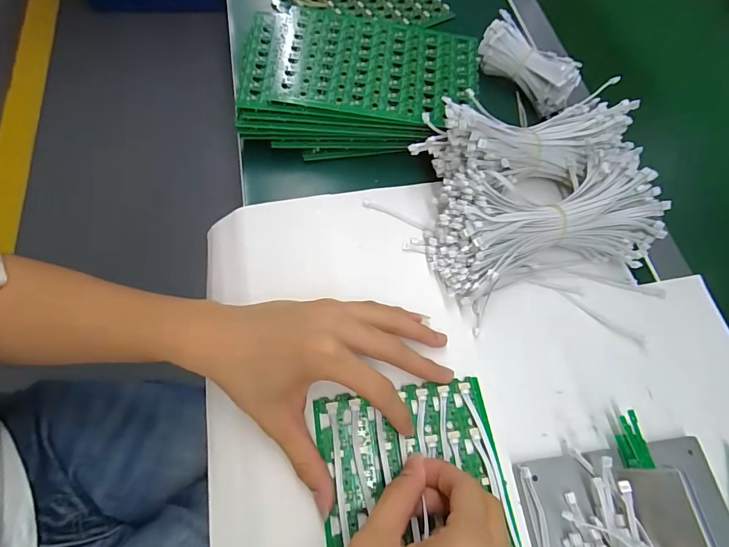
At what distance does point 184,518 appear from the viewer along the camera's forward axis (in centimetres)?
33.8

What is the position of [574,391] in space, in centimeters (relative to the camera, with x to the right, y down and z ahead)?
(15.9, 9.0, 30.4)

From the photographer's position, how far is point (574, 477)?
268 mm

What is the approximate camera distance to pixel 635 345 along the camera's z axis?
1.053 ft

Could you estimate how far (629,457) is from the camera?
275mm

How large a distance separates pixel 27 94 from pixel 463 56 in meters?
2.12

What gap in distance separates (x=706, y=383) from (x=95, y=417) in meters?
0.53

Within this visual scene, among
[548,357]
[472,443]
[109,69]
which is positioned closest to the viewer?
[472,443]

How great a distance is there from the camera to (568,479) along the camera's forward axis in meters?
0.27

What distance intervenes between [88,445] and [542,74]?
1.808ft

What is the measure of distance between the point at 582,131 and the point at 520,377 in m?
0.22

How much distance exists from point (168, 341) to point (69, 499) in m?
0.21

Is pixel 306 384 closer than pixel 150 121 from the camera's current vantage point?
Yes

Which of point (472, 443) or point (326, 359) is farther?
point (472, 443)

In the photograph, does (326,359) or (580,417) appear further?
(580,417)

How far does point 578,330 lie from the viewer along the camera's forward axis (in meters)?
0.33

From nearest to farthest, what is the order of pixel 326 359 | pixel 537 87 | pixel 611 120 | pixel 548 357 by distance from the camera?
1. pixel 326 359
2. pixel 548 357
3. pixel 611 120
4. pixel 537 87

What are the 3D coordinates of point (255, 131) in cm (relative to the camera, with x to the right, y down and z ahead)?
(-9.6, -12.4, 35.1)

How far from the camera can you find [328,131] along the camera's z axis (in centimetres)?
35.6

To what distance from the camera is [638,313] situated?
332mm

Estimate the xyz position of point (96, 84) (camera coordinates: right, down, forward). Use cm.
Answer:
(-107.7, -76.0, 160.6)

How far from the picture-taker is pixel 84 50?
4.977ft
